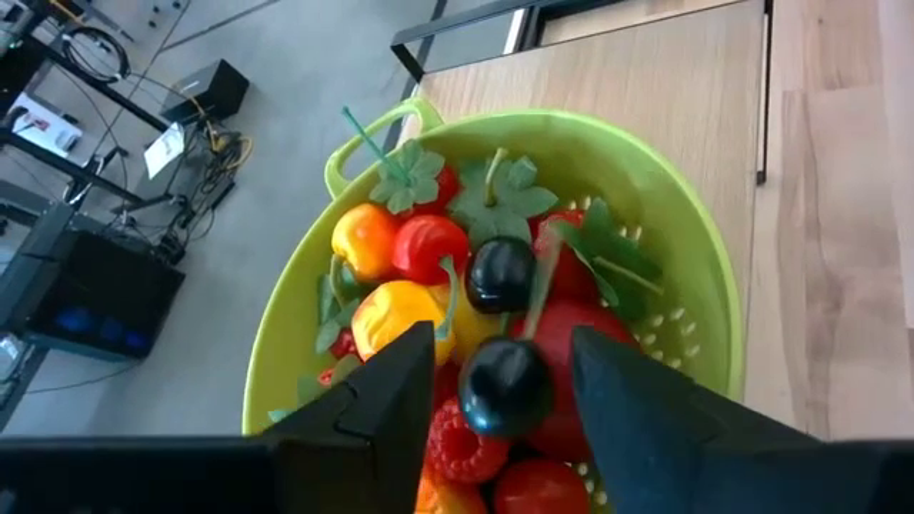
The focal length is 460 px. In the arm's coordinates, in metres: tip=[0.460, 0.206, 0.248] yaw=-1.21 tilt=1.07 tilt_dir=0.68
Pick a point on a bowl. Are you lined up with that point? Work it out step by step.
Bowl: at (686, 271)
Where the gripper would land if lowered vertically: (507, 345)
Error right in the image ≈ 0.043 m
Error up in the image ≈ 0.023 m
Image right, in the arm's axes = (cos(yaw), sin(yaw)) = (cos(-1.21), sin(-1.21)) = (0.353, -0.936)
Image up, in the arm's axes = (-sin(yaw), cos(yaw)) = (0.936, 0.353)
Move = error right × image right + error up × image up = 0.043 × (0.353, -0.936) + 0.023 × (0.936, 0.353) = (0.037, -0.032) m
New position = tip + move = (0.460, 0.206) + (0.037, -0.032) = (0.497, 0.174) m
Distance to move = √(0.037² + (-0.032)²) = 0.049 m
Lined up (within 0.02 m)? 0.049 ≥ 0.02, so no
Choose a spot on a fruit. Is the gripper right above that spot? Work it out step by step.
Fruit: at (471, 329)
Where the gripper would land if lowered vertically: (507, 345)
Error right in the image ≈ -0.022 m
Error up in the image ≈ 0.019 m
Image right, in the arm's axes = (cos(yaw), sin(yaw)) = (cos(-1.21), sin(-1.21)) = (0.353, -0.936)
Image up, in the arm's axes = (-sin(yaw), cos(yaw)) = (0.936, 0.353)
Move = error right × image right + error up × image up = -0.022 × (0.353, -0.936) + 0.019 × (0.936, 0.353) = (0.010, 0.027) m
New position = tip + move = (0.460, 0.206) + (0.010, 0.027) = (0.470, 0.233) m
Distance to move = √(0.010² + 0.027²) = 0.029 m
Lined up (within 0.02 m)? 0.029 ≥ 0.02, so no
